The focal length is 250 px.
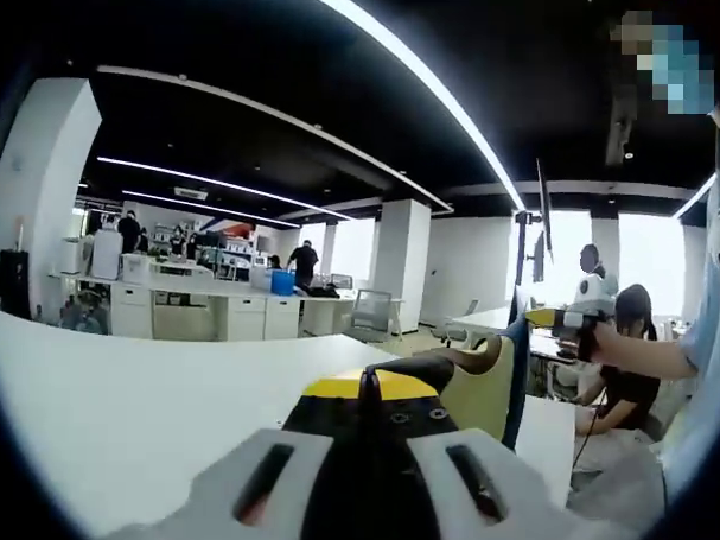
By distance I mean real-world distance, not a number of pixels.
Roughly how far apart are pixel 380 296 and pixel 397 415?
10.072 ft

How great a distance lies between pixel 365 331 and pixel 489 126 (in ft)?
9.378

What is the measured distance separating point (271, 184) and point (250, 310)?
3.347 metres

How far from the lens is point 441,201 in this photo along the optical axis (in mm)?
4663

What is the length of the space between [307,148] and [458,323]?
2.985m

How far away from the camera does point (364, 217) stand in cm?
600.7

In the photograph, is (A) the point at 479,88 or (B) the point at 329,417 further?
(A) the point at 479,88

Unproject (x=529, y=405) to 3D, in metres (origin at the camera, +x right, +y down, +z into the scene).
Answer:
(0.540, 0.440, 0.578)

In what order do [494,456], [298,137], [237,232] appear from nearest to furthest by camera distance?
1. [494,456]
2. [298,137]
3. [237,232]

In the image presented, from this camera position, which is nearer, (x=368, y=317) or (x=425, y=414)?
(x=425, y=414)

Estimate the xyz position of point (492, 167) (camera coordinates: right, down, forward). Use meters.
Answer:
(1.674, -1.285, 2.650)

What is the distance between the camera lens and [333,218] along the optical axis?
19.959 ft

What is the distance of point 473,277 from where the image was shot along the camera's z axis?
4.707 metres

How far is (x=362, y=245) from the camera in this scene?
5977mm

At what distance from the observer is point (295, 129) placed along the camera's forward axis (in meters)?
2.734

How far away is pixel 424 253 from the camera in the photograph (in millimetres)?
4817

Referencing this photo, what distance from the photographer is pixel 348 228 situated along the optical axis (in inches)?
248.35

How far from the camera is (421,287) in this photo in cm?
481.7

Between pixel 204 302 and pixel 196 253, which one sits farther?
pixel 196 253

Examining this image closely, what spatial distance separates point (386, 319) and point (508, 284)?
283.7cm

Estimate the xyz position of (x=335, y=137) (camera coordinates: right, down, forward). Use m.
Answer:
(-0.313, -1.617, 2.739)

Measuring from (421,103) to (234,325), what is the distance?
2.899m

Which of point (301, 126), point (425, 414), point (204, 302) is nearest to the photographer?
point (425, 414)
